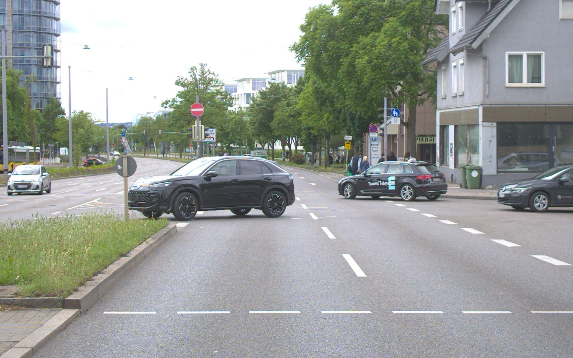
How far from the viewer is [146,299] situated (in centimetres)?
1098

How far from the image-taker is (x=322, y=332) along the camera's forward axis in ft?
29.7

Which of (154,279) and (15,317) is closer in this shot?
(15,317)

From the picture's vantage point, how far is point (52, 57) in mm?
41897

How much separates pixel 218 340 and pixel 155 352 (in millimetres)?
719

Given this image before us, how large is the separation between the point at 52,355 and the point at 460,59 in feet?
147

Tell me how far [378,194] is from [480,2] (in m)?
13.7

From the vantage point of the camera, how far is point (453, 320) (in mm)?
9736

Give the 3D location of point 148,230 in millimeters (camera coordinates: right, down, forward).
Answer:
(-2297, 927, 17222)

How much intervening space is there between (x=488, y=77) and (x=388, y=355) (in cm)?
3771

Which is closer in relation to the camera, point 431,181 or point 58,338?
point 58,338

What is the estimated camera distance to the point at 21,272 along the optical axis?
1108 cm

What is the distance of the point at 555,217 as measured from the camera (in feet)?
91.1

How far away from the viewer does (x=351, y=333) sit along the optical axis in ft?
30.0

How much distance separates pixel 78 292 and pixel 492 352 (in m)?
4.18

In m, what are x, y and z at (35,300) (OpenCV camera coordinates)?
(-2.42, 1.20, 9.92)

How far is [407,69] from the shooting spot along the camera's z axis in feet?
191

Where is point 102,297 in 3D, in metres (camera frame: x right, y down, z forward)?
(-1.90, 1.27, 10.67)

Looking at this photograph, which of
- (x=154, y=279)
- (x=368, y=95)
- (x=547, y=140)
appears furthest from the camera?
(x=368, y=95)

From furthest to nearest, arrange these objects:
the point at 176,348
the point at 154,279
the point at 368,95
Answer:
1. the point at 368,95
2. the point at 154,279
3. the point at 176,348

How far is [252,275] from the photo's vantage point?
43.2 feet

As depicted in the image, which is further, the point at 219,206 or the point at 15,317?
the point at 219,206

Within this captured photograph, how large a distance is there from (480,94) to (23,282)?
37482 millimetres
